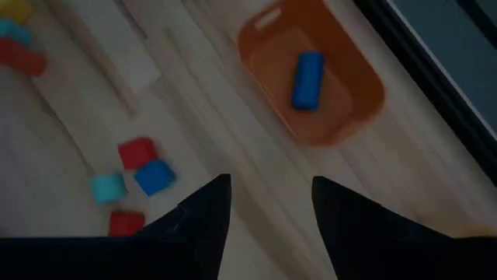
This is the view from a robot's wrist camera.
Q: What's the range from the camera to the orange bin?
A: 294 mm
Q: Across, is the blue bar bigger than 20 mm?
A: Yes
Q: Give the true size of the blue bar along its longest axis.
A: 67 mm
